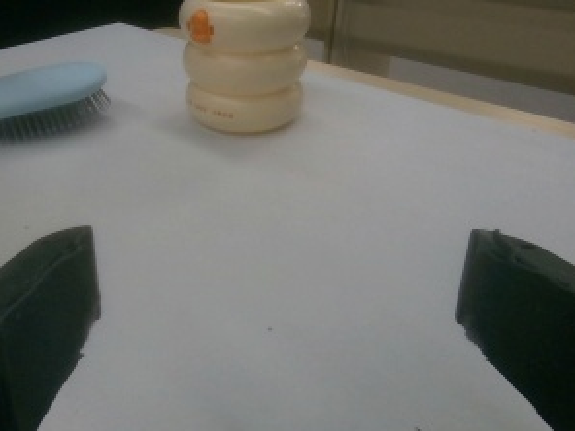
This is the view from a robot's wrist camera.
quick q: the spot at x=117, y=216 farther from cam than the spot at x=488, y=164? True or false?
False

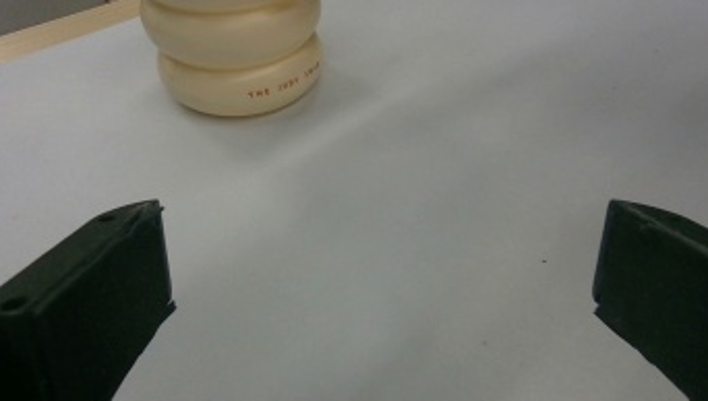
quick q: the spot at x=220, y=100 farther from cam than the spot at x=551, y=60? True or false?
False

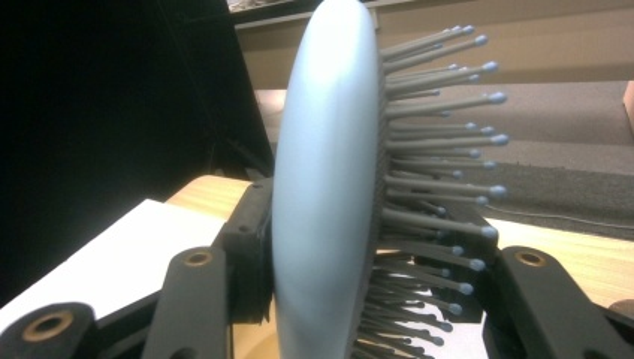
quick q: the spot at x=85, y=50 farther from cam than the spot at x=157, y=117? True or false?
False

